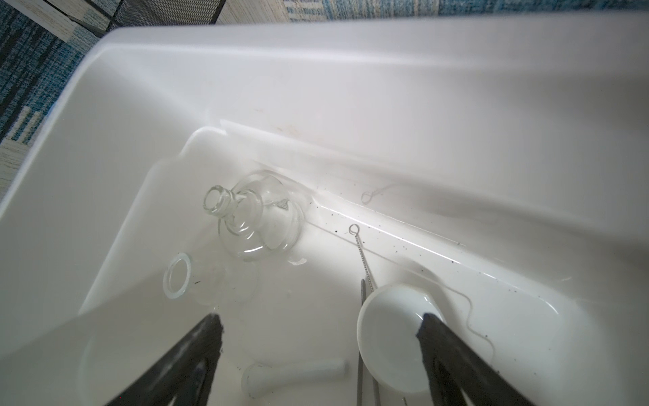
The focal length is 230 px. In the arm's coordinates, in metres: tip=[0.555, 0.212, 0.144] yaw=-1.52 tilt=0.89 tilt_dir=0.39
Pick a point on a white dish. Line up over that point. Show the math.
White dish: at (395, 308)
Spot straight below the gripper: (362, 313)
Gap right in the picture ~ 0.022 m
Gap up in the picture ~ 0.003 m
Picture right, in the arm's axes = (cos(yaw), sin(yaw)) = (cos(-1.52), sin(-1.52)) = (0.051, -0.999)
Picture up, in the arm's axes = (-sin(yaw), cos(yaw)) = (0.999, 0.051)
Move = gap right * picture right + gap up * picture up = 0.022 * (0.051, -0.999) + 0.003 * (0.999, 0.051) = (0.004, -0.022) m
Target = tip + move = (0.555, 0.212) + (0.004, -0.022) = (0.559, 0.190) m
Distance to move = sqrt(0.004**2 + (-0.022)**2) = 0.022 m
Lined up already (within 0.02 m)? 0.022 >= 0.02, so no
